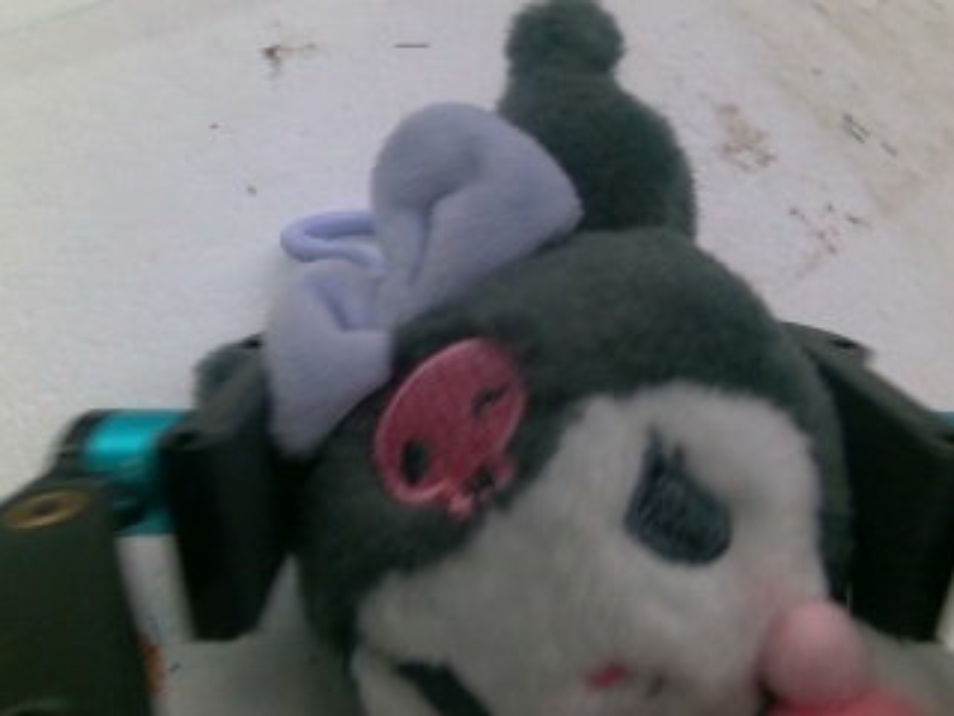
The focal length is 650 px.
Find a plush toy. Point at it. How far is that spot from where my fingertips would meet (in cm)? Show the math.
Where the fingertips would meet: pixel (538, 400), depth ≈ 11.4 cm
Plush toy: pixel (556, 425), depth ≈ 6.5 cm
Ahead = object depth − fingertip depth = 6.5 − 11.4 = -4.9 cm
Right of the fingertips ≈ -0.2 cm
Down from the fingertips ≈ -0.1 cm
Straight-line distance = √(ahead² + right² + down²) = √((-4.9)² + (-0.2)² + (-0.1)²) = 4.9 cm
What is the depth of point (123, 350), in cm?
12.1
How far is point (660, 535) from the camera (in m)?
0.06
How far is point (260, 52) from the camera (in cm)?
16.0
